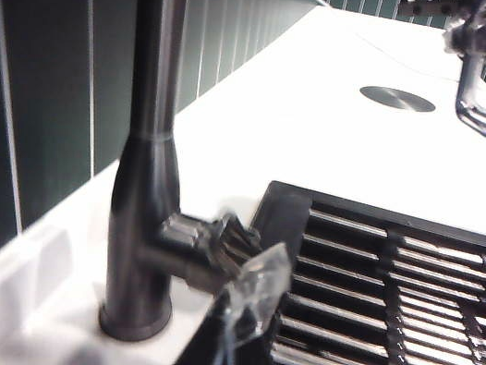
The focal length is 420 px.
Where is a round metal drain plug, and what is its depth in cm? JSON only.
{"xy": [392, 97], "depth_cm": 93.5}
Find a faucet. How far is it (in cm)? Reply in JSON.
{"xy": [158, 244], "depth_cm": 23.7}
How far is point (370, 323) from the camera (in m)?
0.414
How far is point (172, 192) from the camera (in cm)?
24.2
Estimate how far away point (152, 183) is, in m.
0.230
